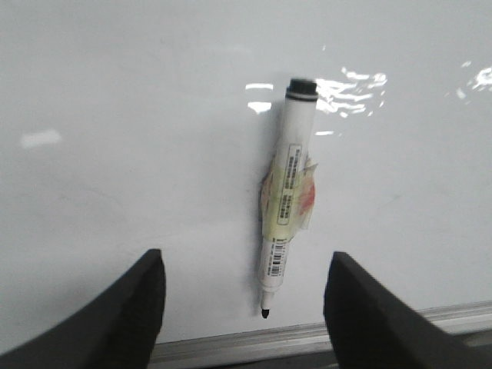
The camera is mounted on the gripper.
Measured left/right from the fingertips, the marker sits 0.022 metres to the right.
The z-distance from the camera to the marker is 0.191 metres.
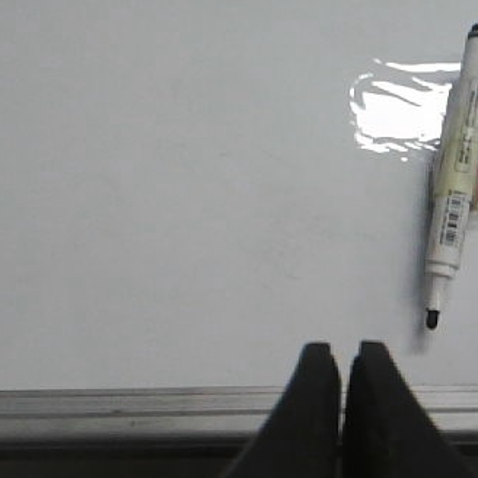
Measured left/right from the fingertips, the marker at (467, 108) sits 0.057 metres to the right.
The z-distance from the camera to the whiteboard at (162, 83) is 0.340 metres.
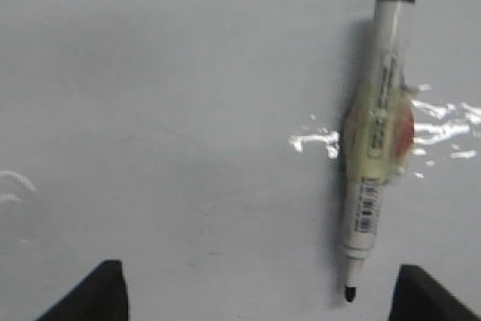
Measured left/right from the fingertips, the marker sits 0.049 metres to the right.
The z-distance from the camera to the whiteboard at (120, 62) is 0.245 metres.
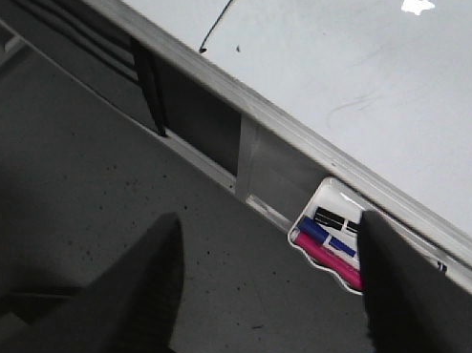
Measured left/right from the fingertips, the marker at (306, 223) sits 0.038 metres to the right.
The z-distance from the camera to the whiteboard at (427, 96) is 0.322 metres.
